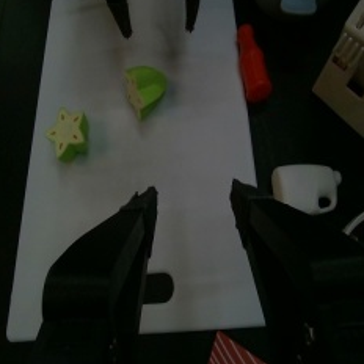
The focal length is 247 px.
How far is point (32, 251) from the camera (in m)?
0.249
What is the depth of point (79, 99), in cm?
30.3
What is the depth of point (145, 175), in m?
0.266
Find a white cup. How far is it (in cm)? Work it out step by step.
Position in the image: (303, 187)
Opposite edges: (273, 189), (336, 189)
Size in the image = 336 - 273 = 63 px
True size ≈ 5.8 cm
Depth = focal length * true size / size in the image = 247 * 5.8 / 63 = 22.7 cm
